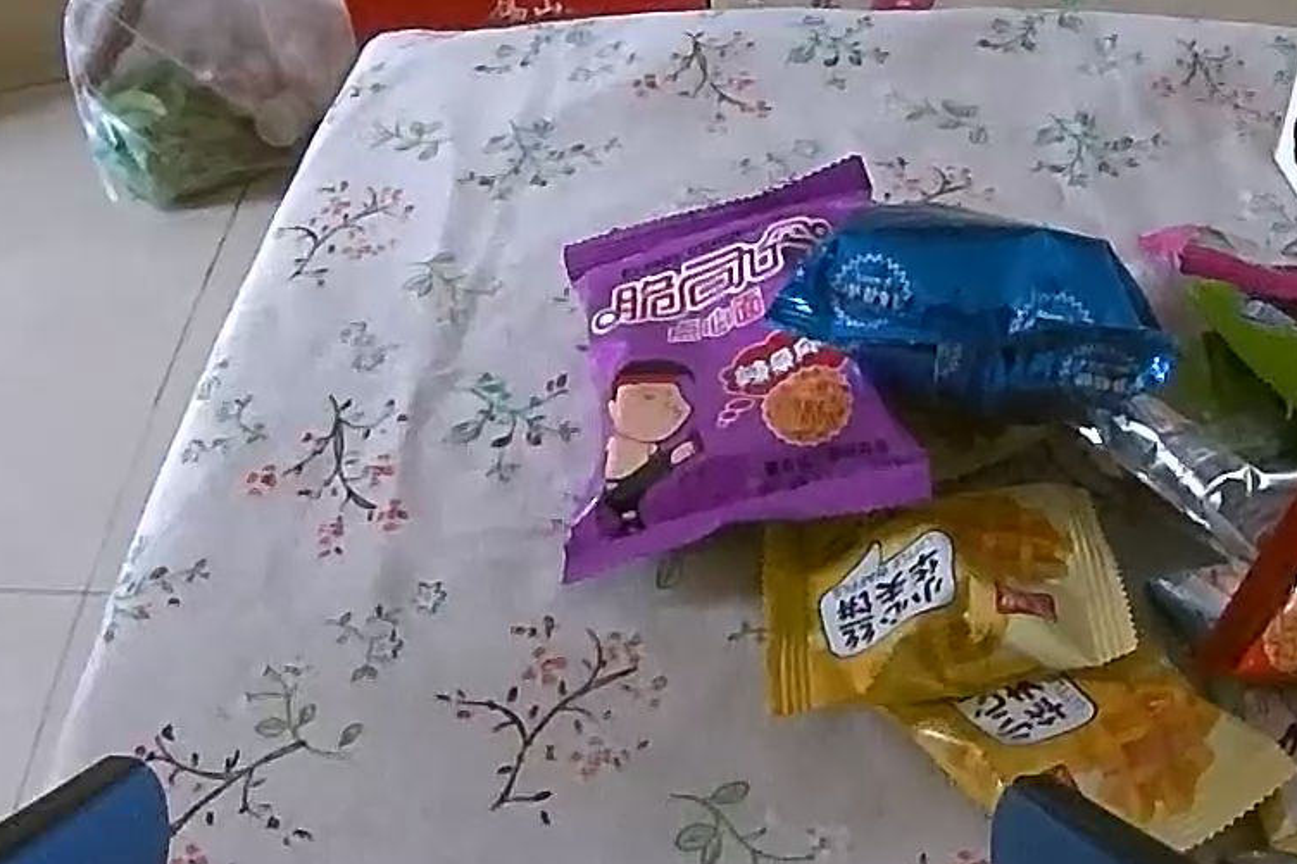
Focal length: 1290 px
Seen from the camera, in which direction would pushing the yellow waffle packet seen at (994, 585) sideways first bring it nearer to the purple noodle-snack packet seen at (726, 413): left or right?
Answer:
Left.
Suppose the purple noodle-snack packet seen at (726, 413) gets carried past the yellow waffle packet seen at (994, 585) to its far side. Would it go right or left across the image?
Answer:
Right.
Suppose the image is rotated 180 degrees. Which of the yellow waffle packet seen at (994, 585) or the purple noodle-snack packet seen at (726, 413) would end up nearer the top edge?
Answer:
The yellow waffle packet.
